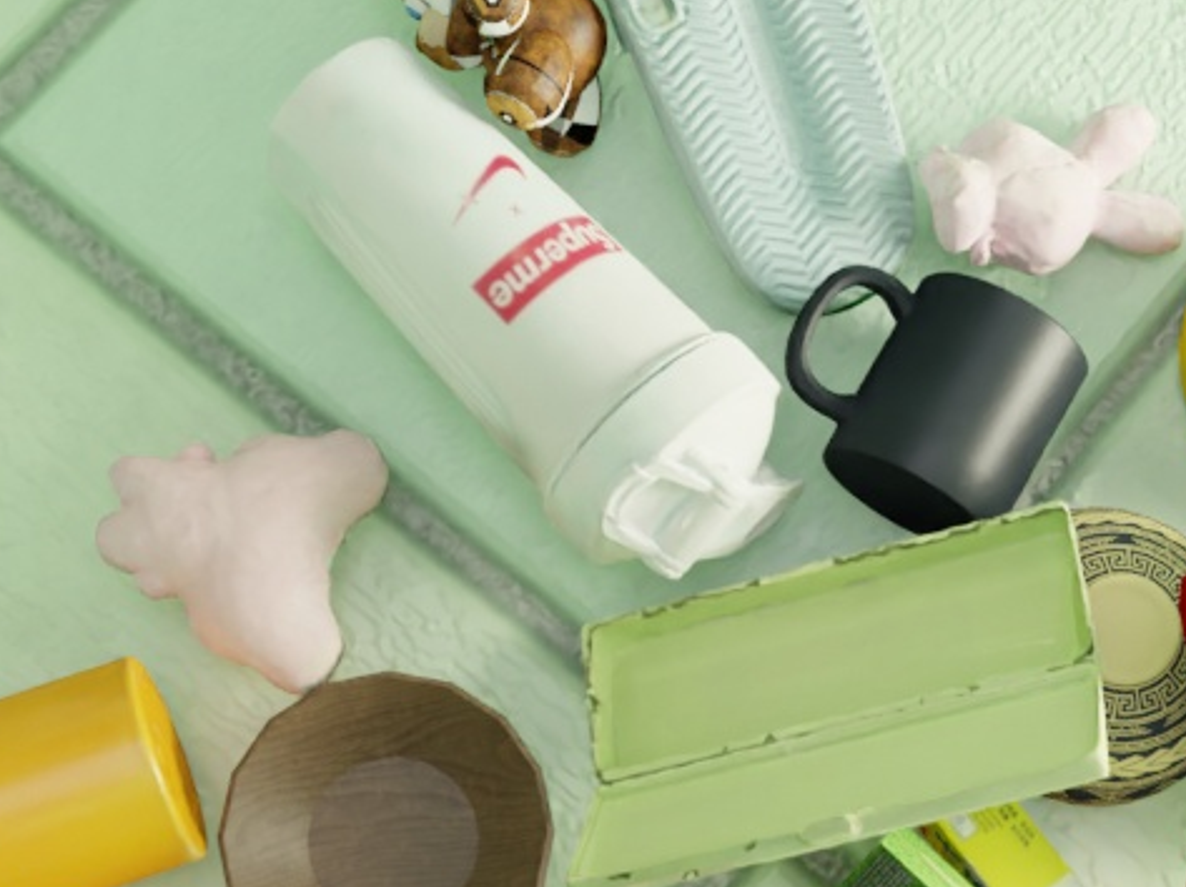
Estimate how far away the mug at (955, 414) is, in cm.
84.4
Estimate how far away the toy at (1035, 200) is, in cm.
88.1
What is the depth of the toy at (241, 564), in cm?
82.7
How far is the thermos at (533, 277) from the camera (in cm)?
83.2
